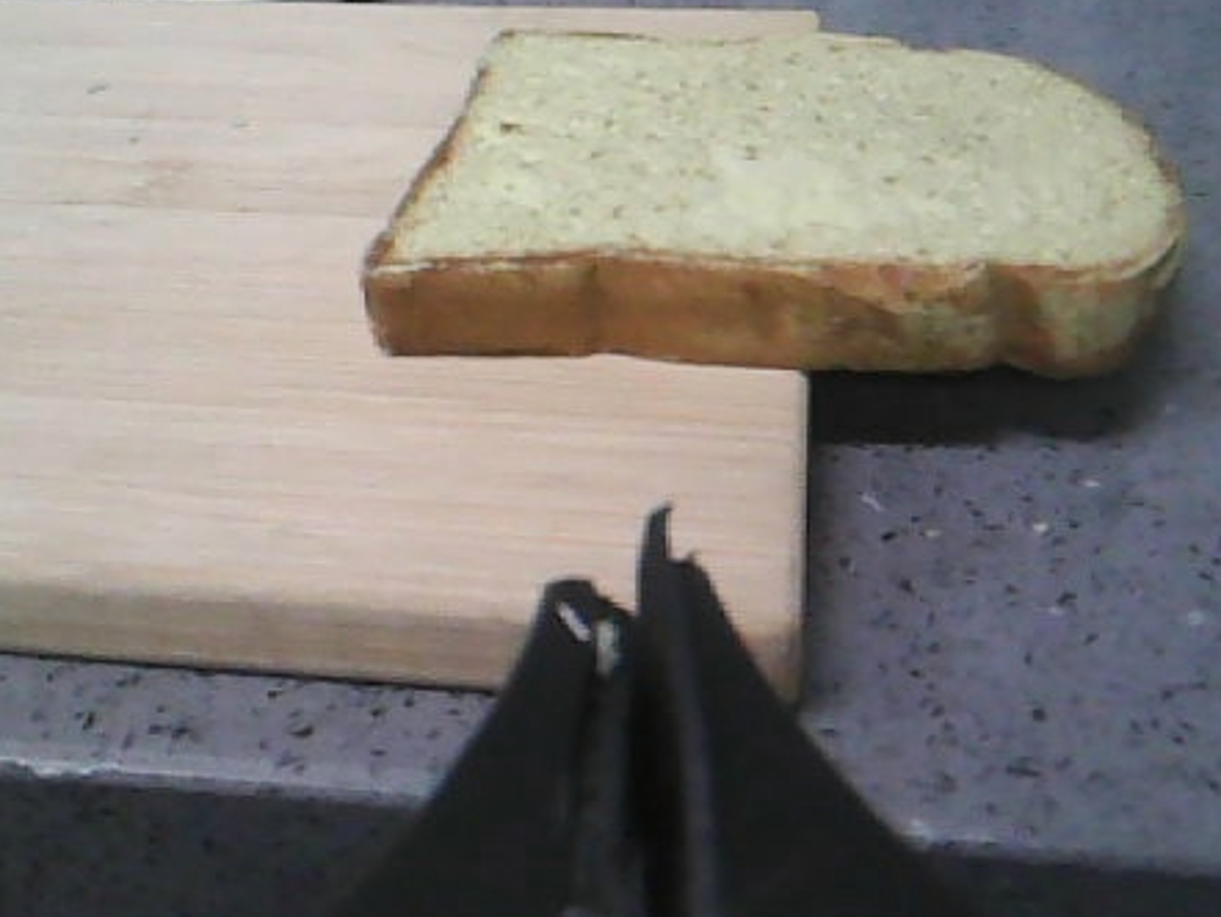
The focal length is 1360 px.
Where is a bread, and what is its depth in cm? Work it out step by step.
Pixel: (794, 200)
Edges: (412, 189), (1182, 212)
Apparent size = sqrt((1182 - 412)^2 + (212 - 189)^2) = 770 px
Real size ≈ 14.1 cm
Distance = focal length * real size / apparent size = 1360 * 14.1 / 770 = 24.9 cm
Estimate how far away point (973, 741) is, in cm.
18.5
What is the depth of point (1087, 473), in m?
0.23
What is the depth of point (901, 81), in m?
0.30
